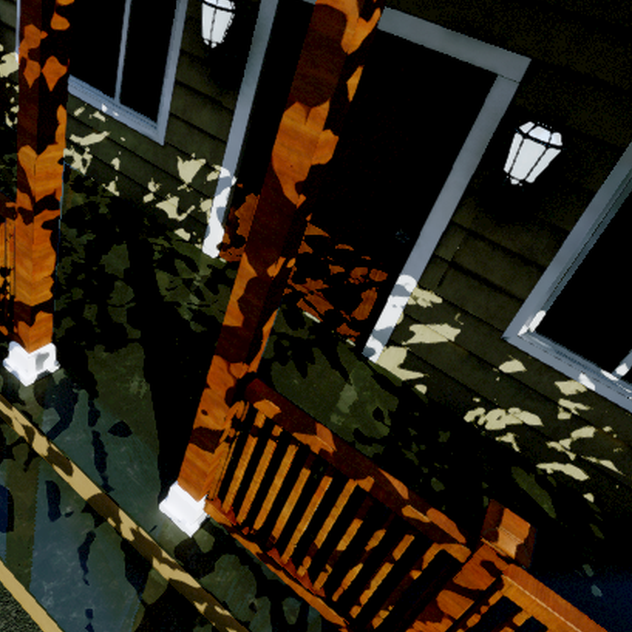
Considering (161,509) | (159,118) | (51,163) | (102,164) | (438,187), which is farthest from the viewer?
(102,164)

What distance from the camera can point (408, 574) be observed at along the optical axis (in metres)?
1.90

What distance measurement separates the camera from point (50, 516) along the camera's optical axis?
2.44 meters

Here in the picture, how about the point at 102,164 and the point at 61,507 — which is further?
the point at 102,164

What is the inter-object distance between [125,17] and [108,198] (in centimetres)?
155

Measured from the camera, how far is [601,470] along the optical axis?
3325mm

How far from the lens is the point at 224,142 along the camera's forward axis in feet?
12.0

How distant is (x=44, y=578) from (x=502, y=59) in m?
3.34

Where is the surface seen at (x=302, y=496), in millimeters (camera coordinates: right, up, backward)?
(-80, -924, -2740)

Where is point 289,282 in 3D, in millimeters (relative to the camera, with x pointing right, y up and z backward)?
(-216, 294, -3967)

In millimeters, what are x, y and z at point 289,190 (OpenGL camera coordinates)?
(-79, 376, -1423)

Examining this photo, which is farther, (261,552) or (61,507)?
(61,507)

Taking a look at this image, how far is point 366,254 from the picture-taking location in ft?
11.6

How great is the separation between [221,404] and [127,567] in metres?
1.04

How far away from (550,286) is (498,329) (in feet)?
1.43

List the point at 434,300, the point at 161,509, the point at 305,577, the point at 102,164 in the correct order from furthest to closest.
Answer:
1. the point at 102,164
2. the point at 434,300
3. the point at 161,509
4. the point at 305,577

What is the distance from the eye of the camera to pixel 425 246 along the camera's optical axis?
3.22 metres

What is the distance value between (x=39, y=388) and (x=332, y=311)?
2065mm

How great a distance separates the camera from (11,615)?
229 cm

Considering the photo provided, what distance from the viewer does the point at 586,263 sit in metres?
2.88

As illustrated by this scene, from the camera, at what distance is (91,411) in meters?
2.69

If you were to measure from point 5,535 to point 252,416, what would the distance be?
1307mm
